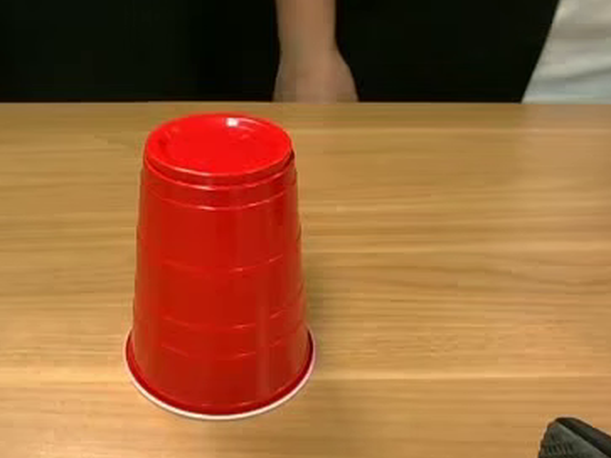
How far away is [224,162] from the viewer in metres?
0.26

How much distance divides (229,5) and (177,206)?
45.5 centimetres

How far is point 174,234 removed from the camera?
0.27 metres

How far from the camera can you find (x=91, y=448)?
0.27m

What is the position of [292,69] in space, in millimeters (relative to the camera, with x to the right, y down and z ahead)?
(-15, -159, 665)

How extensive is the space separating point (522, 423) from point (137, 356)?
0.18 m

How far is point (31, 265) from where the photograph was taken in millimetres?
375

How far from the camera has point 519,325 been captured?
14.24 inches

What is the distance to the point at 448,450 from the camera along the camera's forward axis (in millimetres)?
286

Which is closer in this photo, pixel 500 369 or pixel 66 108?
pixel 500 369

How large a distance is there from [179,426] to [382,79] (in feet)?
1.60

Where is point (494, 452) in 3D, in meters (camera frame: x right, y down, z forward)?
(0.079, 0.094, 0.288)

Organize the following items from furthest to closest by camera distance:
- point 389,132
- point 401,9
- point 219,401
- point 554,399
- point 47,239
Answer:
1. point 401,9
2. point 389,132
3. point 47,239
4. point 554,399
5. point 219,401

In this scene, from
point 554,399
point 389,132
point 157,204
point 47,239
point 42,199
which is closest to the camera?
point 157,204

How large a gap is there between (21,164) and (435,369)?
33.9 cm

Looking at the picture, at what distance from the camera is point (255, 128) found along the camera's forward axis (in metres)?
0.28

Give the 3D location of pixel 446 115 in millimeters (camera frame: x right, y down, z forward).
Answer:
(124, -101, 606)

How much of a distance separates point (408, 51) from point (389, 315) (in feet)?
1.27

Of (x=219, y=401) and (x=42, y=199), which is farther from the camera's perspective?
(x=42, y=199)

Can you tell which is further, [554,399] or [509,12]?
[509,12]

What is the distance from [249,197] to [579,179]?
1.103ft

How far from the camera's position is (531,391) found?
1.051ft

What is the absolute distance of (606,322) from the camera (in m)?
0.37
